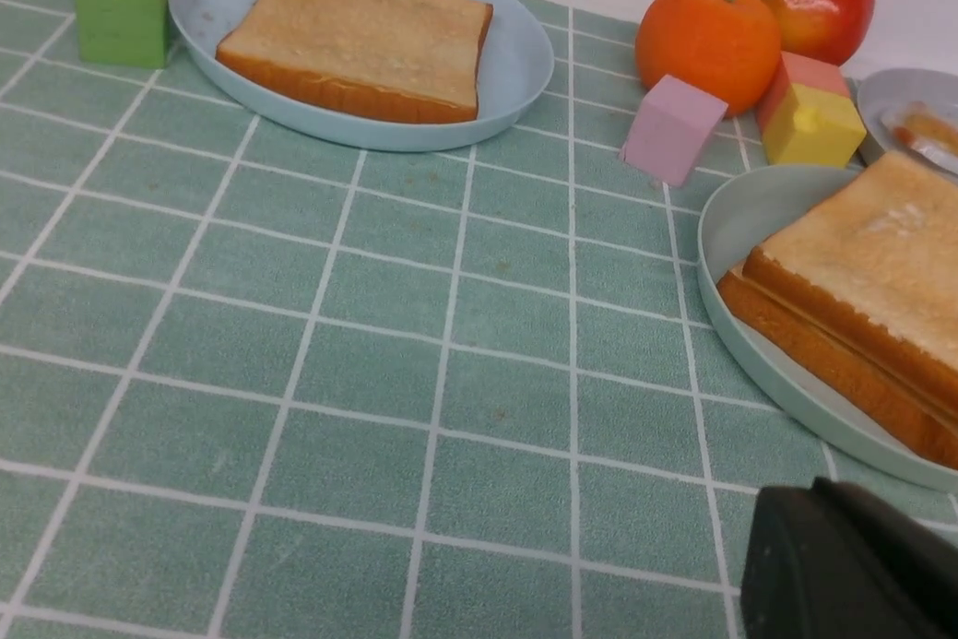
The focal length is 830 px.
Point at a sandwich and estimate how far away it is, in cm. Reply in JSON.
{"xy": [372, 58], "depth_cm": 39.1}
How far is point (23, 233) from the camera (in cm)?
30.6
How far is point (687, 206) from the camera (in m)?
0.42
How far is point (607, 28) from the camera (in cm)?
57.3
